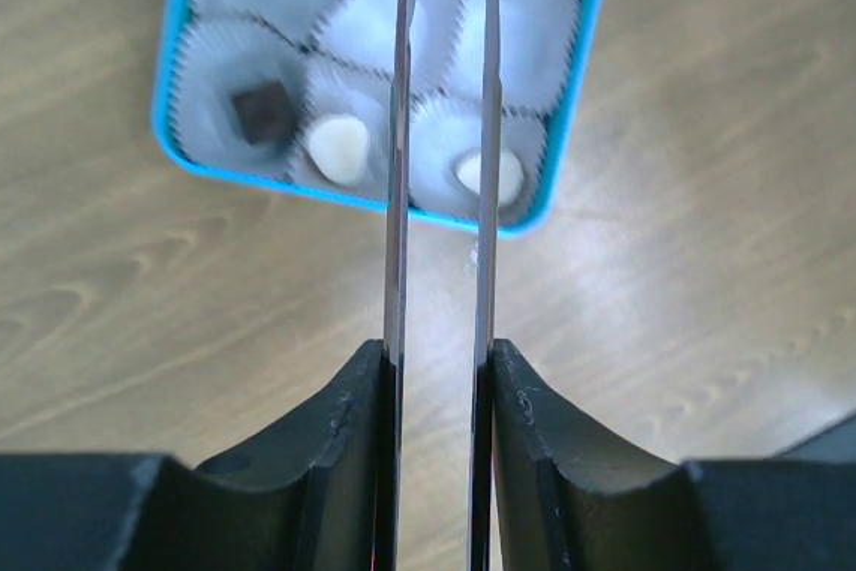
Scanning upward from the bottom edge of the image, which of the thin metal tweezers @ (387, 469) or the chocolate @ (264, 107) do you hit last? The chocolate
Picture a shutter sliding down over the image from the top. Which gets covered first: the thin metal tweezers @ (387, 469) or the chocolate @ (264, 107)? The chocolate
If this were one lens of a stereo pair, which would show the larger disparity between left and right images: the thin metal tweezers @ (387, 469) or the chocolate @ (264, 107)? The thin metal tweezers
